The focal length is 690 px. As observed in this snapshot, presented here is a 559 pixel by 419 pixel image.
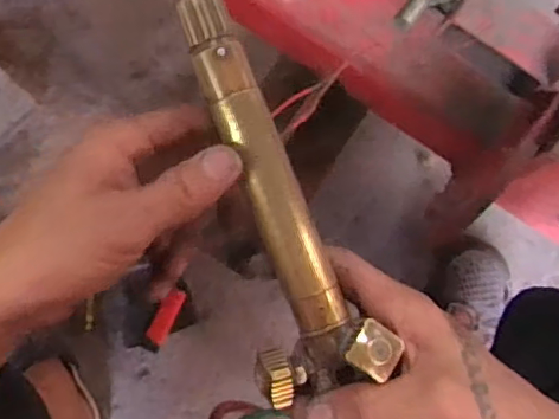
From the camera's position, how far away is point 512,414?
316 mm

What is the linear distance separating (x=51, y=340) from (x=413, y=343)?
545 mm

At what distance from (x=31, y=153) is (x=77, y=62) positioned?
0.423 ft

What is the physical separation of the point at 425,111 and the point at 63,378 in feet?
1.584

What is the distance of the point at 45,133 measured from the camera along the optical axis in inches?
32.00

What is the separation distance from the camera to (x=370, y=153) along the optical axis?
2.759 feet

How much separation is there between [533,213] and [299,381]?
52.9cm

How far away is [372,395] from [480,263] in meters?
0.566

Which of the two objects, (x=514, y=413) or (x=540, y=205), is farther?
(x=540, y=205)

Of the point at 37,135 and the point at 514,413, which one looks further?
the point at 37,135

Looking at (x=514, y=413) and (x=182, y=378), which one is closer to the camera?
(x=514, y=413)

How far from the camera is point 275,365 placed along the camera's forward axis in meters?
0.324

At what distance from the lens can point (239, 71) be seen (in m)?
0.332

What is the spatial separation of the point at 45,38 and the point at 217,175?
0.618 meters

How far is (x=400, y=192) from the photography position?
2.833ft

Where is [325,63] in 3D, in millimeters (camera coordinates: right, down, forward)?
(47, -152, 713)

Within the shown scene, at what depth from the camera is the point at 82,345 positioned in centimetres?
81.3

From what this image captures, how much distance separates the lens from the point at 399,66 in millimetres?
686

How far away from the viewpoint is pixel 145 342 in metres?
0.797

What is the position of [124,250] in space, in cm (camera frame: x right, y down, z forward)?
(-7.0, 1.8, 31.0)

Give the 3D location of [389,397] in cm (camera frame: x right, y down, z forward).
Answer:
(4.9, 8.4, 31.0)
